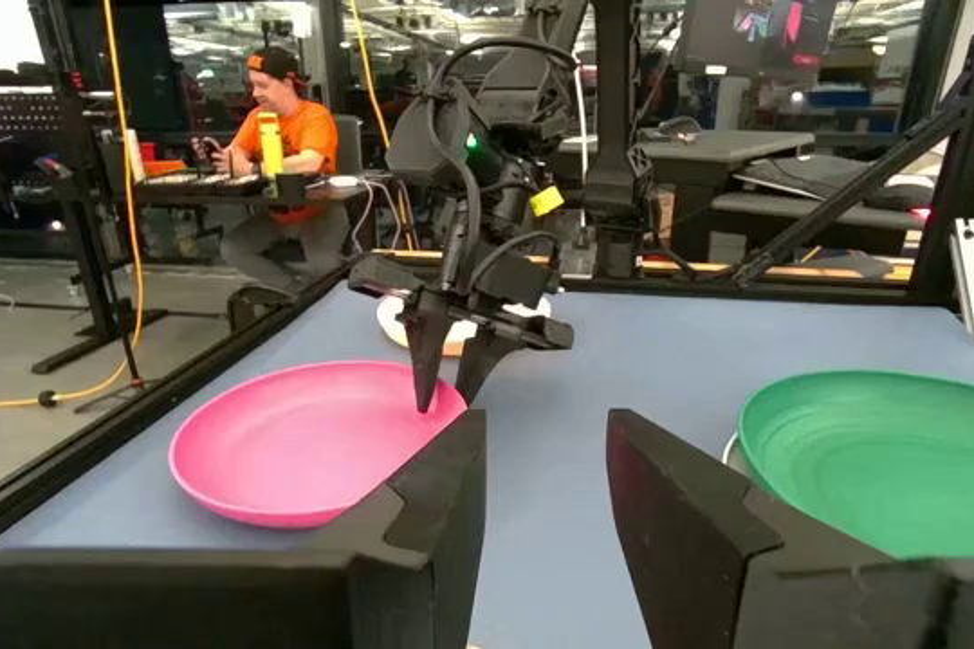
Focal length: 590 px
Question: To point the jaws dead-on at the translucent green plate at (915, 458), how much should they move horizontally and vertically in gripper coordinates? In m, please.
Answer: 0.270 meters right, 0.155 meters down

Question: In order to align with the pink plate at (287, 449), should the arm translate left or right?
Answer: left

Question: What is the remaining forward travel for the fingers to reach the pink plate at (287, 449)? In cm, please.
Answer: 25.8 centimeters

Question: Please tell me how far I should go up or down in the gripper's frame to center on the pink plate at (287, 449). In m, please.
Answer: 0.163 meters down

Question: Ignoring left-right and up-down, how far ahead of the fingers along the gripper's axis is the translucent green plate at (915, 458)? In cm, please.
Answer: 23.4 centimeters

